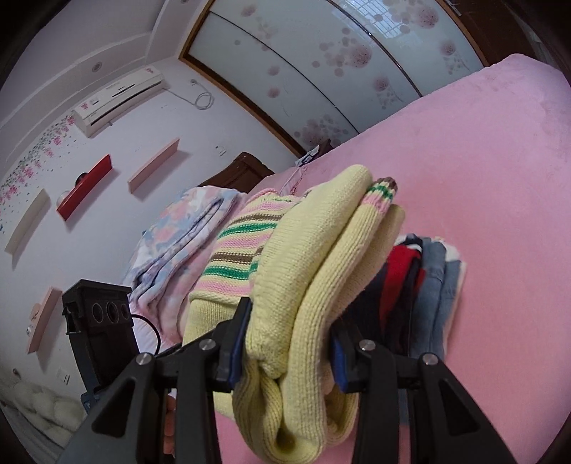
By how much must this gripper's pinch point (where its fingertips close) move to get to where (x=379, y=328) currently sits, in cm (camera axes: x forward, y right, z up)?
(6.4, 9.3, -4.7)

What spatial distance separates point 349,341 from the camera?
3.12 inches

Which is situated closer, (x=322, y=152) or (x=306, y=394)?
(x=306, y=394)

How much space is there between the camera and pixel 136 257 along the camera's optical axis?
620 mm

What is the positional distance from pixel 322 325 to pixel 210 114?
205.2cm

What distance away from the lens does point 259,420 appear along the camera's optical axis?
0.078 meters

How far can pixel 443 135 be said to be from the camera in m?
0.499

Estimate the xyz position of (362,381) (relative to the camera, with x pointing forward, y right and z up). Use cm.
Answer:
(6.2, 2.6, -4.7)

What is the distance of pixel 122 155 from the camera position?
1112 millimetres

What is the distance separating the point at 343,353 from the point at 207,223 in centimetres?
74.3

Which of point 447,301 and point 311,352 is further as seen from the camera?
point 447,301

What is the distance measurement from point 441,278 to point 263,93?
215.3 cm

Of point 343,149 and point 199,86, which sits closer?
point 343,149

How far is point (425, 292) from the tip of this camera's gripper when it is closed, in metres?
0.176

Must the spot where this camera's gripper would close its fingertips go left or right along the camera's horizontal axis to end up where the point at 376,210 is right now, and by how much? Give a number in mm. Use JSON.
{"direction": "right", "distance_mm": 48}

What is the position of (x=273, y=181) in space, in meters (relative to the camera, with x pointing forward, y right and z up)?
(1.418, -0.086, 0.426)

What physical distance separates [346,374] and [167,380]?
0.065 m

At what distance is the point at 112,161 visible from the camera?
106.2 cm

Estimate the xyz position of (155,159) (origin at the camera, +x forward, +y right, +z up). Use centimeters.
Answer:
(116.7, -86.2, 56.6)

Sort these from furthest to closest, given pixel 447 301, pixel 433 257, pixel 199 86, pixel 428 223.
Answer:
pixel 199 86
pixel 428 223
pixel 433 257
pixel 447 301

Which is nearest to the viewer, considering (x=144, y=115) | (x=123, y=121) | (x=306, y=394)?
(x=306, y=394)

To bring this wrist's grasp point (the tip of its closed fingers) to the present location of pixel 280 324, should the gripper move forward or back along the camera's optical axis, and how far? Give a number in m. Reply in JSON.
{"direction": "back", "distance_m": 0.043}

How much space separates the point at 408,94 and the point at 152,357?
1.966 meters

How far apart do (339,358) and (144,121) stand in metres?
1.896

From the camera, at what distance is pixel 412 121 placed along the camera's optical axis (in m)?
0.712

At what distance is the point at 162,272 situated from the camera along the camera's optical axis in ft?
1.957

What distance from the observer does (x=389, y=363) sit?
0.063 m
